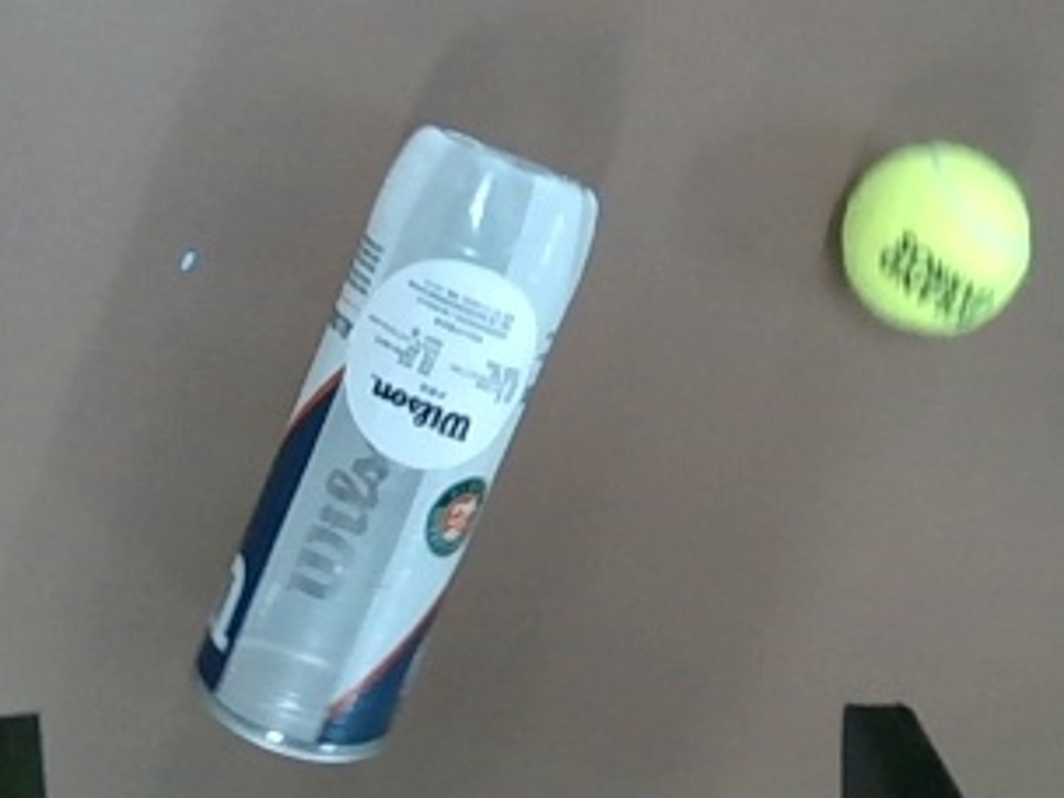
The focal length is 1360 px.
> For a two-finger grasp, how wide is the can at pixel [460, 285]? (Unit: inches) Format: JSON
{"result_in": 2.8}
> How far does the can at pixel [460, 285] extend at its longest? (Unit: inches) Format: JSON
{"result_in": 8.4}
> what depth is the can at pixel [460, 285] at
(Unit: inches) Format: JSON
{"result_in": 17.3}
